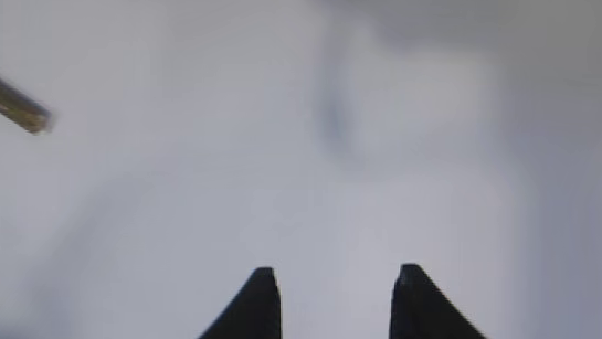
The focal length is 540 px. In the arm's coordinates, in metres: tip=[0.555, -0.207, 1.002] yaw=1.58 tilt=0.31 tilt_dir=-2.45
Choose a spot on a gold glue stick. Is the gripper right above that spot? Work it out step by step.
Gold glue stick: at (14, 106)
Spot straight below the gripper: (393, 147)
Offset right in the image ≈ -0.243 m
Offset up in the image ≈ 0.021 m
Image right, in the arm's axes = (cos(yaw), sin(yaw)) = (cos(1.58), sin(1.58)) = (-0.009, 1.000)
Image up, in the arm's axes = (-sin(yaw), cos(yaw)) = (-1.000, -0.009)
Move = offset right × image right + offset up × image up = -0.243 × (-0.009, 1.000) + 0.021 × (-1.000, -0.009) = (-0.019, -0.243) m
New position = tip + move = (0.555, -0.207) + (-0.019, -0.243) = (0.536, -0.450) m
Length of the move = √((-0.019)² + (-0.243)²) = 0.244 m
Lined up (within 0.02 m)? 0.244 ≥ 0.02, so no
